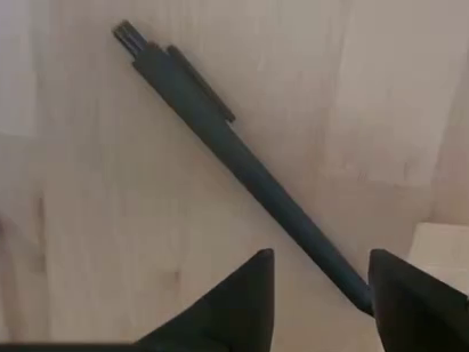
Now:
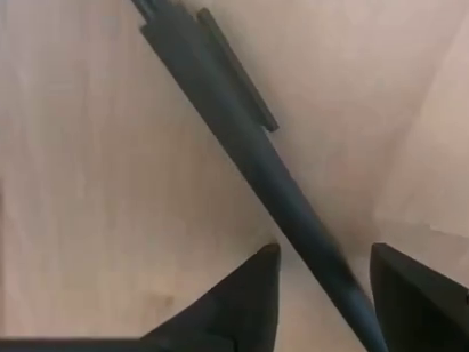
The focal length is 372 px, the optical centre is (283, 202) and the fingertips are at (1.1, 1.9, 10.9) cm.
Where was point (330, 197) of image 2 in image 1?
[286, 164]
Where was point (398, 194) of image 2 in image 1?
[336, 156]
